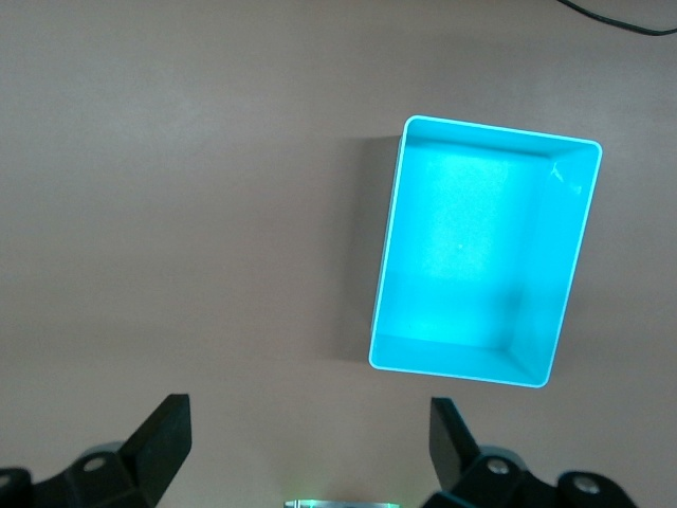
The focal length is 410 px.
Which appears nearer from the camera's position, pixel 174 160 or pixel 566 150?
pixel 566 150

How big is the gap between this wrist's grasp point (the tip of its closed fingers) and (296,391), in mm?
515

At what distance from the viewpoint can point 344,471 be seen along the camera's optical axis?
2.215 feet

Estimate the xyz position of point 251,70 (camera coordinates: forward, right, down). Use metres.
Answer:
(0.569, -0.126, -0.259)

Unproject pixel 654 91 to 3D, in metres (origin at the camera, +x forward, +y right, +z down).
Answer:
(0.576, 0.444, -0.233)

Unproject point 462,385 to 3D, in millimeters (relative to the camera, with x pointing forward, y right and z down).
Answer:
(650, 194, 207)

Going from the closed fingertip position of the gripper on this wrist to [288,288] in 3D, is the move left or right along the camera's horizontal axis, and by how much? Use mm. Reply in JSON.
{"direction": "left", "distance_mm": 69}

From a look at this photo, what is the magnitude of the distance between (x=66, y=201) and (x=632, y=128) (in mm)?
832

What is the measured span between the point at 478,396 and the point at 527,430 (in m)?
0.104

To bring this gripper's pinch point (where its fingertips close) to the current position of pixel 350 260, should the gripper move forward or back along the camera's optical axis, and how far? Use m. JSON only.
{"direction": "forward", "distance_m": 0.452}

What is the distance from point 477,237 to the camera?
2.010ft

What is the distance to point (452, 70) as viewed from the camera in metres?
0.571

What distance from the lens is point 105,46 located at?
0.562m

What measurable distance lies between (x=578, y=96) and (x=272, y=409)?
25.80 inches

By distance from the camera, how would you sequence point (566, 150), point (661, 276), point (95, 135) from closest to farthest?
point (566, 150)
point (95, 135)
point (661, 276)

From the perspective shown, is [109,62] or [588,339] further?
[588,339]

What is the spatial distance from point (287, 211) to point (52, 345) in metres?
0.428

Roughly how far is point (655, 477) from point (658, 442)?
64 millimetres

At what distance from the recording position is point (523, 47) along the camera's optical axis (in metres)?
0.566

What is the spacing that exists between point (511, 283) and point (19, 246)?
2.447 feet

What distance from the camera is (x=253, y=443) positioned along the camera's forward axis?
666 mm

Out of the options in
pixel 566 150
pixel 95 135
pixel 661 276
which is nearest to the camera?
pixel 566 150

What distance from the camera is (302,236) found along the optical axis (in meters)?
0.609

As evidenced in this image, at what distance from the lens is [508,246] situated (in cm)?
61.5

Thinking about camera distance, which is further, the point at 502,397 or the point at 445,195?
the point at 502,397

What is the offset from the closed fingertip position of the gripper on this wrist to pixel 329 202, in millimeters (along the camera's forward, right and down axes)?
(437, -6, -137)

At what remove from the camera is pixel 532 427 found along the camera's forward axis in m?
0.663
